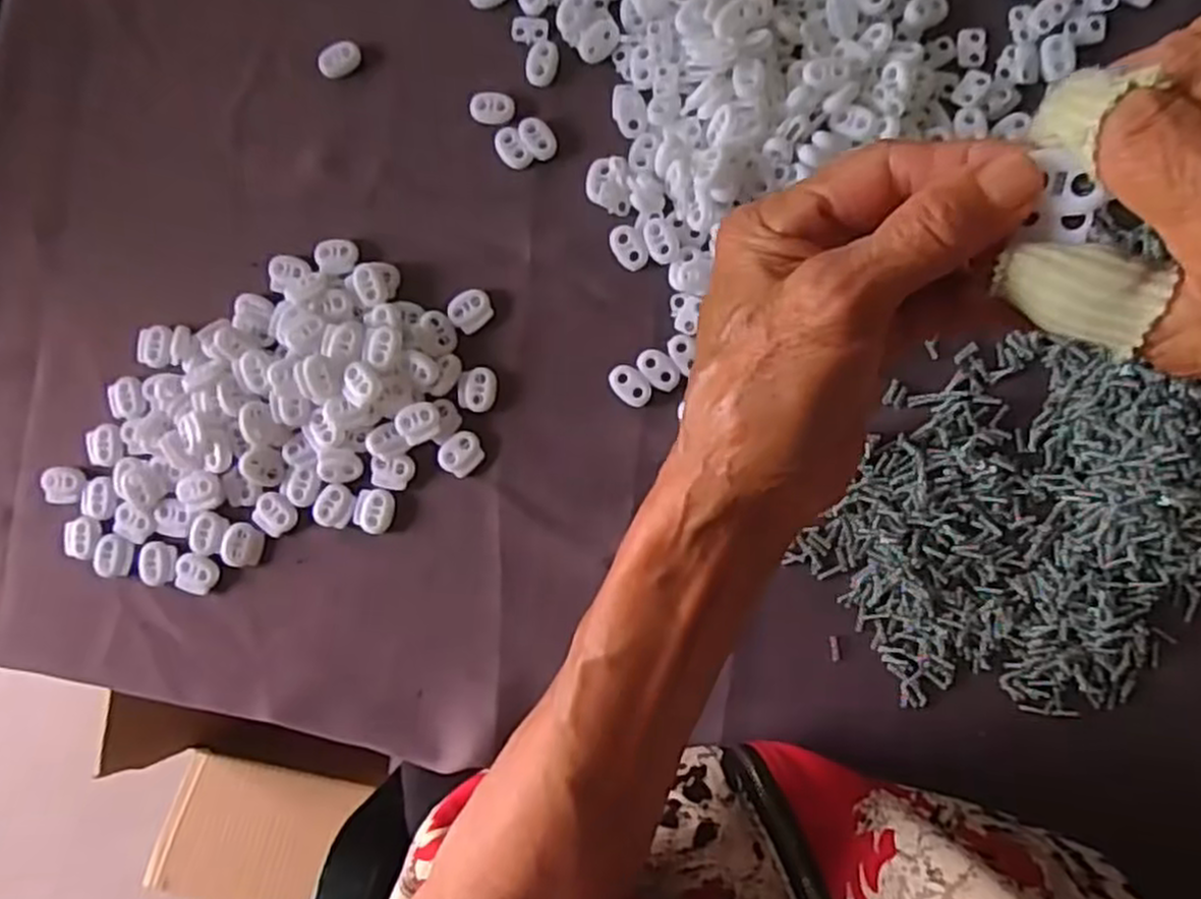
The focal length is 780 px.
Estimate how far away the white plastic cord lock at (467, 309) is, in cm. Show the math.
Endpoints: (452, 324), (489, 296)
Actual size ≈ 2.3 cm
Apparent size = sqrt((489 - 452)^2 + (324 - 296)^2) = 46 px
Depth = focal length * actual size / apparent size = 780 * 2.3 / 46 = 39.0 cm
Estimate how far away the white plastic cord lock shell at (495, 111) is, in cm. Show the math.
Endpoints: (469, 109), (515, 109)
Actual size ≈ 2.4 cm
Apparent size = 515 - 469 = 46 px
Depth = focal length * actual size / apparent size = 780 * 2.4 / 46 = 40.7 cm
